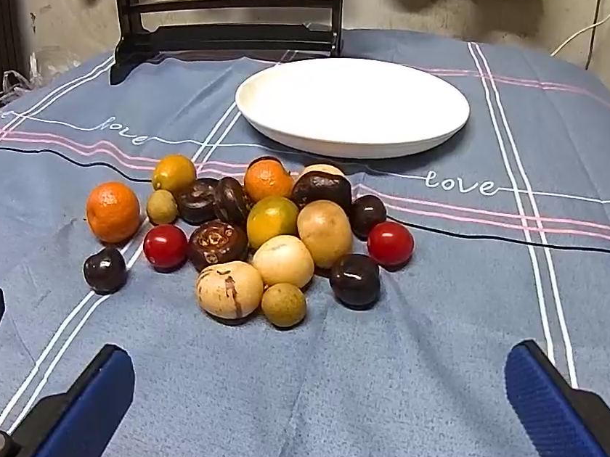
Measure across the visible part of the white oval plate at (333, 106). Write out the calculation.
Physical size ≈ 25.3 cm
Edges: (235, 99), (467, 117)
Apparent size = √((467 - 235)² + (117 - 99)²) = 233 px
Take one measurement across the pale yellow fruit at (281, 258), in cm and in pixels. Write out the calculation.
Physical size ≈ 3.6 cm
Edges: (269, 239), (300, 287)
Apparent size = √((300 - 269)² + (287 - 239)²) = 57 px
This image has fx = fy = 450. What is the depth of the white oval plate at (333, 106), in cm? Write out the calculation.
Distance from the camera = focal length · physical size / apparent size = 450 · 25.3 / 233 = 48.9 cm
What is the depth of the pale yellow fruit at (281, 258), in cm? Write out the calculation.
Distance from the camera = focal length · physical size / apparent size = 450 · 3.6 / 57 = 28.4 cm
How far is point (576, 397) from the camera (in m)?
0.07
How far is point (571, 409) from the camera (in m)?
0.07
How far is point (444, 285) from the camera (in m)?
0.29
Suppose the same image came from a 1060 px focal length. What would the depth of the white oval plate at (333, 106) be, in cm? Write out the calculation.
Distance from the camera = focal length · physical size / apparent size = 1060 · 25.3 / 233 = 115.1 cm
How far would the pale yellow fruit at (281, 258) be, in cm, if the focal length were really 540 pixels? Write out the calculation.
Distance from the camera = focal length · physical size / apparent size = 540 · 3.6 / 57 = 34.1 cm
